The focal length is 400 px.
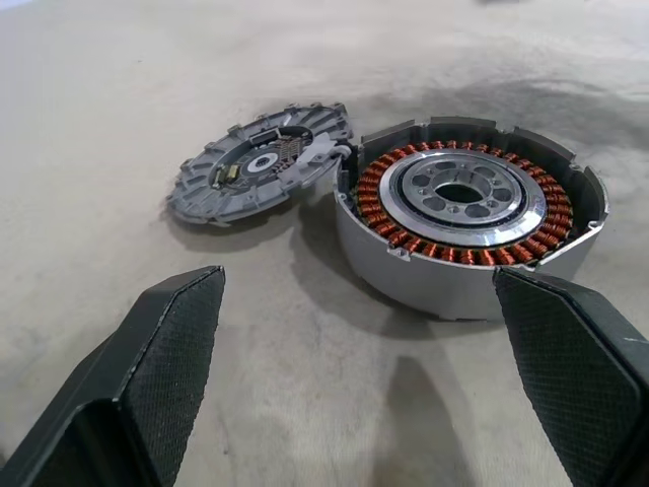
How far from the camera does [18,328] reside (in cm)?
13.6

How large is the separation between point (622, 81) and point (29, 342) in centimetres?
34.4

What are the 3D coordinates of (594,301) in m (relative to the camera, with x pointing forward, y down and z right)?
(0.072, 0.010, 0.050)

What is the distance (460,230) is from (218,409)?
0.300 feet

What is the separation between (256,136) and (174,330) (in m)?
0.15

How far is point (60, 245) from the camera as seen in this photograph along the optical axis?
0.549 feet

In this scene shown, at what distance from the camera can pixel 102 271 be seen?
0.15m

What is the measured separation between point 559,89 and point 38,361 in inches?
12.02

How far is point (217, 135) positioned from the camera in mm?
229

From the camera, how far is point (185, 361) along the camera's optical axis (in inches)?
3.02

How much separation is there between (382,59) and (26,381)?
29.1cm

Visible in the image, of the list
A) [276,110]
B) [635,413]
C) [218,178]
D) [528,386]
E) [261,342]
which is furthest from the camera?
[276,110]

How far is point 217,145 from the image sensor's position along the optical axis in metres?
0.21

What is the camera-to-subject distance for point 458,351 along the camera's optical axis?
0.12 m

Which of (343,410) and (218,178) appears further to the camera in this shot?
(218,178)

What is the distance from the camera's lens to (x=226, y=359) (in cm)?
12.3

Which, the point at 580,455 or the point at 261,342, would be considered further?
the point at 261,342

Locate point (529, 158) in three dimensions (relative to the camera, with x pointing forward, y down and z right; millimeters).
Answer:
(159, -35, 84)

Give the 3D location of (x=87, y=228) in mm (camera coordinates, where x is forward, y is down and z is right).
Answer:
(175, -7, -104)

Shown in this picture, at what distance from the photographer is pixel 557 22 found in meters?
0.34

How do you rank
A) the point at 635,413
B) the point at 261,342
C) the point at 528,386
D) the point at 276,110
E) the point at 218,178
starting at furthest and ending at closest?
the point at 276,110, the point at 218,178, the point at 261,342, the point at 528,386, the point at 635,413
